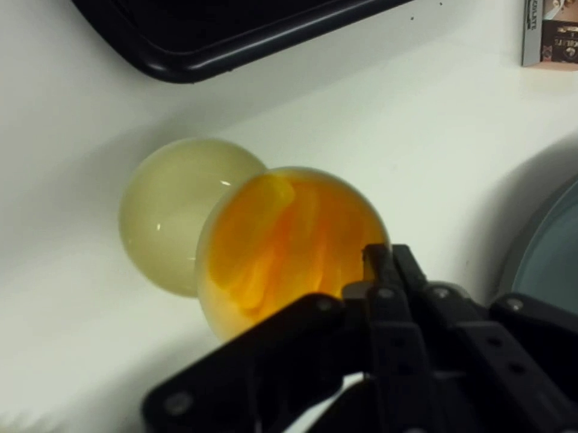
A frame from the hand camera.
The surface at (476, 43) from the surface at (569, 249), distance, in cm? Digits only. 17.9
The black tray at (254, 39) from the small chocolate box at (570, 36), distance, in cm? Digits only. 22.5
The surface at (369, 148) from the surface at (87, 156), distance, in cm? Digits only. 16.8
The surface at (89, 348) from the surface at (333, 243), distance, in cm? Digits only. 17.1
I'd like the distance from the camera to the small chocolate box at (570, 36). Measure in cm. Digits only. 29.7
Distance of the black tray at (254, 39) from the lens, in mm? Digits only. 225
